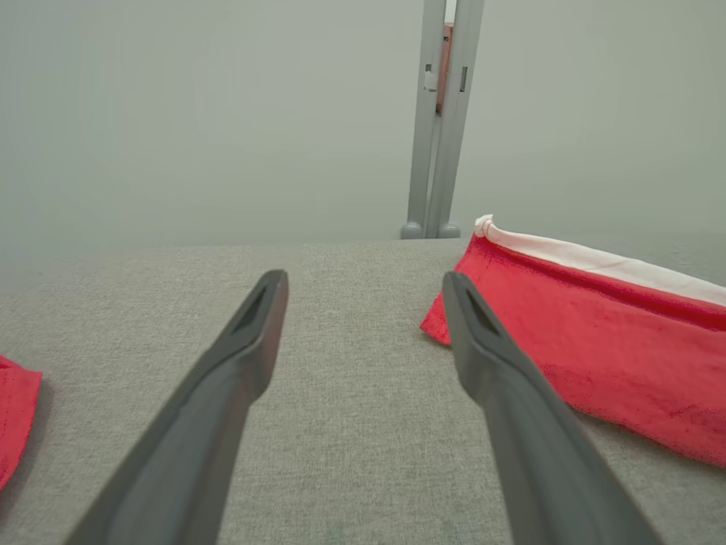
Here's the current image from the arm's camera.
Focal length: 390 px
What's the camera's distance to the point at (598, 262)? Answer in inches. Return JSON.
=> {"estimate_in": 11.6}
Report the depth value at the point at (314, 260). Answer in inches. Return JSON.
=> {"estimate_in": 13.9}
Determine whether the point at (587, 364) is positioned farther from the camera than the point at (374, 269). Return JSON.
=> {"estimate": false}
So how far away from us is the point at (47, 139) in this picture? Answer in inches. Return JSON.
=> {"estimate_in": 22.3}
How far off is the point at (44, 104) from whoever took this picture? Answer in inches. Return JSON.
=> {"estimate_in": 21.2}
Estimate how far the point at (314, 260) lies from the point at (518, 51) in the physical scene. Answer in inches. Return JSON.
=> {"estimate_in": 18.1}
